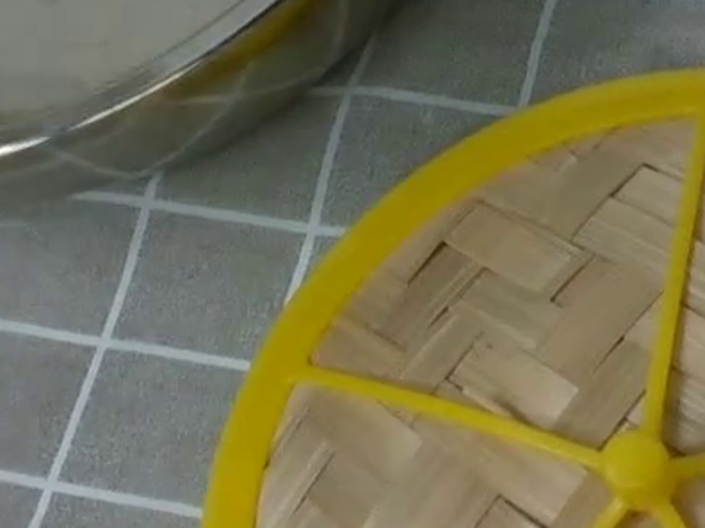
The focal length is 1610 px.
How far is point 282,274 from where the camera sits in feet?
1.430

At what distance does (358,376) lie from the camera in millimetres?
386

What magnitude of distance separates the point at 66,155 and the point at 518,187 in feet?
0.348

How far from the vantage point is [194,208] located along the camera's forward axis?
45.5 cm

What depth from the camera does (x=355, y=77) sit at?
0.453 m

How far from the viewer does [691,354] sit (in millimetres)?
345

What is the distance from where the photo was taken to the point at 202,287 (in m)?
0.443

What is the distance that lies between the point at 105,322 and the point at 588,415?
15.7 cm

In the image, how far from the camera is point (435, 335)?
38.0 centimetres

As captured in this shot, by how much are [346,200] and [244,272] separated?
3.3 cm

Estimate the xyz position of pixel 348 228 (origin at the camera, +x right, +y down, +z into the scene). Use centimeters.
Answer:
(-0.1, -0.9, 43.4)

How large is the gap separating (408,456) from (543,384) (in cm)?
3.6

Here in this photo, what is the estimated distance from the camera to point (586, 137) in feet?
1.300

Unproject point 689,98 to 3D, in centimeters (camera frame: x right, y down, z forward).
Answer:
(8.2, -4.1, 39.0)

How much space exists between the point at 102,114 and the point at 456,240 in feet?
0.283

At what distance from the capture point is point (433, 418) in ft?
1.204

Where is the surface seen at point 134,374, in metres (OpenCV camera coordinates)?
(-0.057, 0.030, 0.440)

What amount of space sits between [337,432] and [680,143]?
0.351 ft
